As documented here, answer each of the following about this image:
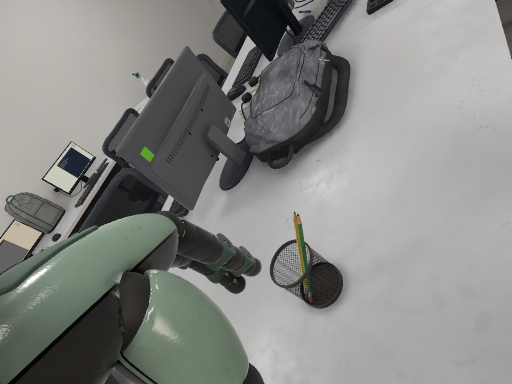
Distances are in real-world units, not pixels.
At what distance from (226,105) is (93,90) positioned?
291.8cm

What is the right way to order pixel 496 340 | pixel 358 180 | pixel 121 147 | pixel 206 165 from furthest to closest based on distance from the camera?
pixel 206 165
pixel 121 147
pixel 358 180
pixel 496 340

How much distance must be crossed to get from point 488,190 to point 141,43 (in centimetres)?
430.0

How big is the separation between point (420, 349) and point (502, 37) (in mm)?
589

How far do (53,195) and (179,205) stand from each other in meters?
2.376

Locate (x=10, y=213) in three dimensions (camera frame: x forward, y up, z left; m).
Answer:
(2.519, -0.175, 1.996)

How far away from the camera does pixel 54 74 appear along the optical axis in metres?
3.084

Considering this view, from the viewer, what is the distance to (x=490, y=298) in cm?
37.7

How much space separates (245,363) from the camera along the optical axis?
82mm

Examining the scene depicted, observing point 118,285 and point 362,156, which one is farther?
point 362,156

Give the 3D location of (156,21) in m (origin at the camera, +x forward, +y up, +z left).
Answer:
(4.133, 2.274, 1.327)

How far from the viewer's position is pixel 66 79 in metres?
3.157

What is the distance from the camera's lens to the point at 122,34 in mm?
3725

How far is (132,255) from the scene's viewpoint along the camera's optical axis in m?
0.080

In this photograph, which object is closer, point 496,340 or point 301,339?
point 496,340

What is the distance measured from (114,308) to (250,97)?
116.1 centimetres

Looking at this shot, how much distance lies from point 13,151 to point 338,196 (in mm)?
3115

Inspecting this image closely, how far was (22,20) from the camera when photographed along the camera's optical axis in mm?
2975

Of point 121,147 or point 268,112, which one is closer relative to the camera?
point 121,147

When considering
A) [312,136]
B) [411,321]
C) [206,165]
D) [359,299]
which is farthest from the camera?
[206,165]

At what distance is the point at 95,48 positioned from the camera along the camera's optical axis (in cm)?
344.5

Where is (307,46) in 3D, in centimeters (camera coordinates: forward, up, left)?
(92.2, 43.3, -15.3)

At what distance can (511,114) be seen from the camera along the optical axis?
1.606ft
